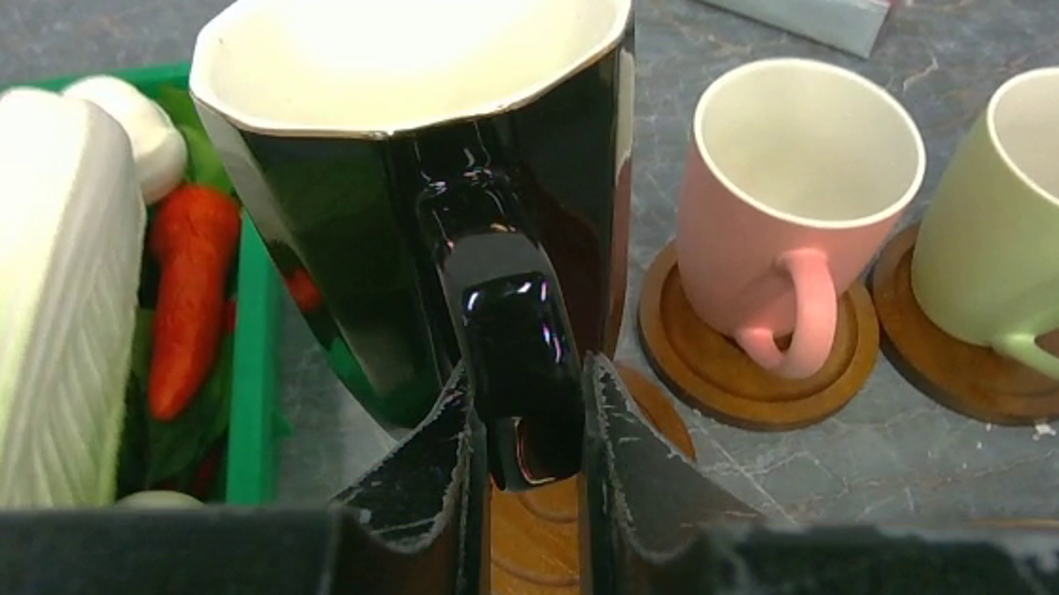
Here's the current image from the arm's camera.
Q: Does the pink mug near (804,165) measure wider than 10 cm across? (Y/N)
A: N
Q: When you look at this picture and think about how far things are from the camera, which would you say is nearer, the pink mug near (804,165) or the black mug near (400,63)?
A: the black mug
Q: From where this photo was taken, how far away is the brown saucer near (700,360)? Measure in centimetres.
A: approx. 32.9 cm
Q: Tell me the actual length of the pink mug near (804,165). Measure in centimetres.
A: approx. 11.7 cm
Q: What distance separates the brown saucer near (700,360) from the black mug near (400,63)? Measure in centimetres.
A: approx. 22.4 cm
